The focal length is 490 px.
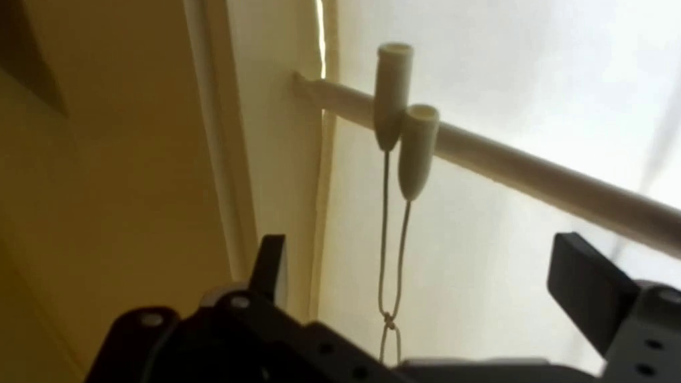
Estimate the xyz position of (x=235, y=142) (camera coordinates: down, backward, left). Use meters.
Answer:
(-0.021, -0.205, 0.044)

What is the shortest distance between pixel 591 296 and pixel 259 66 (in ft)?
0.472

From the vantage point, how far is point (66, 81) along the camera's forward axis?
340 millimetres

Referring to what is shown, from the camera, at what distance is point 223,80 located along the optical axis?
0.632 feet

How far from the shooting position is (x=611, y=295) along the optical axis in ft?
0.423

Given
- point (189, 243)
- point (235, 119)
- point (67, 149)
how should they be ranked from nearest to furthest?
point (235, 119)
point (189, 243)
point (67, 149)

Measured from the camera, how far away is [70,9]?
28.0cm

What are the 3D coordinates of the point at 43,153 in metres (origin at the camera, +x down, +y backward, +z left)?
(-0.039, -0.495, 0.304)

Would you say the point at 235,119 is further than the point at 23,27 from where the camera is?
No

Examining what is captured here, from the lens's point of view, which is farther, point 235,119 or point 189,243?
point 189,243

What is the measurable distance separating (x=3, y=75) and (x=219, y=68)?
398 mm

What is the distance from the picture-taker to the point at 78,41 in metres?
0.289

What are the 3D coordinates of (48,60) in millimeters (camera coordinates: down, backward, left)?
(-95, -351, 212)

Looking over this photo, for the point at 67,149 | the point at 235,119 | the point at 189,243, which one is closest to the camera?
the point at 235,119

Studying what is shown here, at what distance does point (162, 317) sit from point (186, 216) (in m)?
0.168

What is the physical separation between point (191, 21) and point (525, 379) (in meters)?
0.160

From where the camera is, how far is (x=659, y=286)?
124 millimetres

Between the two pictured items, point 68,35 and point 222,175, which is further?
point 68,35

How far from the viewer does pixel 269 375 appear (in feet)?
0.320

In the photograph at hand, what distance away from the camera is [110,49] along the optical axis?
0.258 m

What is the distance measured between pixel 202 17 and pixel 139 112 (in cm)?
10.0

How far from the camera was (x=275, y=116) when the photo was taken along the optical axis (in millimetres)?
221

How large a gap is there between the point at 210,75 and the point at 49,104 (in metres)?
0.277
